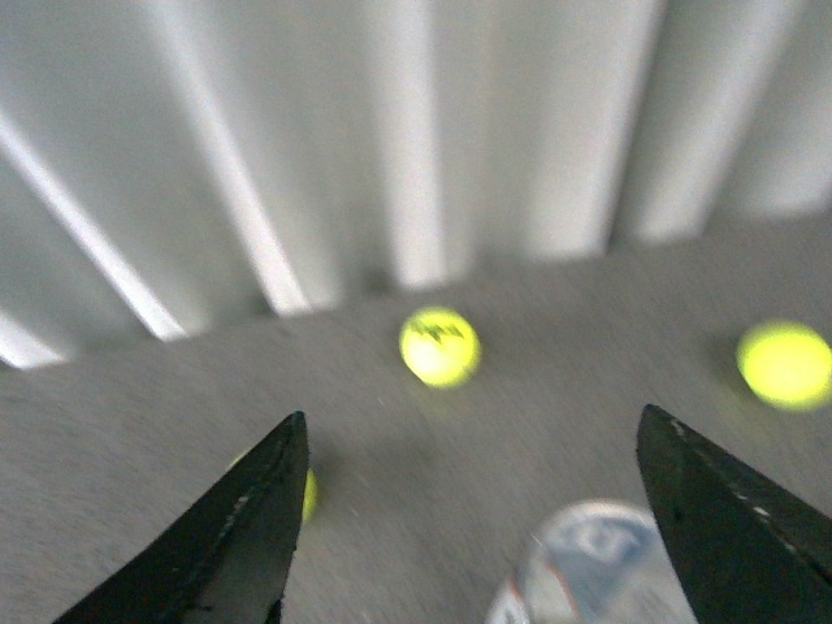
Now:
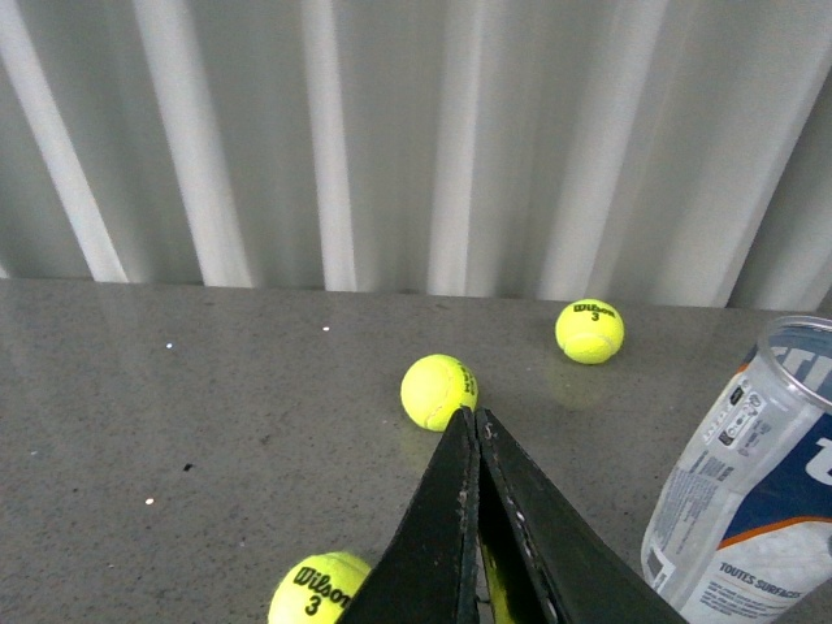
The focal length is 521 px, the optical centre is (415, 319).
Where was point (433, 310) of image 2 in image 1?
[277, 342]
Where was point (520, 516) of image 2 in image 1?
on the gripper
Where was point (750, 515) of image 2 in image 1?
out of view
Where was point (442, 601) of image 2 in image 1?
on the gripper
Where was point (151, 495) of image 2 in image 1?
out of view
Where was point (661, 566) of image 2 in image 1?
out of view
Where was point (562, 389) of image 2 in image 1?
[419, 425]
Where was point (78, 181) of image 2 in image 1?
out of view
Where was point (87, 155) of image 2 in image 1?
out of view
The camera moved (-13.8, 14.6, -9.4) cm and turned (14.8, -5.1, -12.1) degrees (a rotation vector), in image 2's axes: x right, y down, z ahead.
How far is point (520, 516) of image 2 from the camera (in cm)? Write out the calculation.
Match in image 1: it moves with the camera, so can't triangulate
Estimated depth: about 7.0 cm
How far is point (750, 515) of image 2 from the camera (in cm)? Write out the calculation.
Match in image 1: out of view, so can't triangulate
Estimated depth: about 26.2 cm
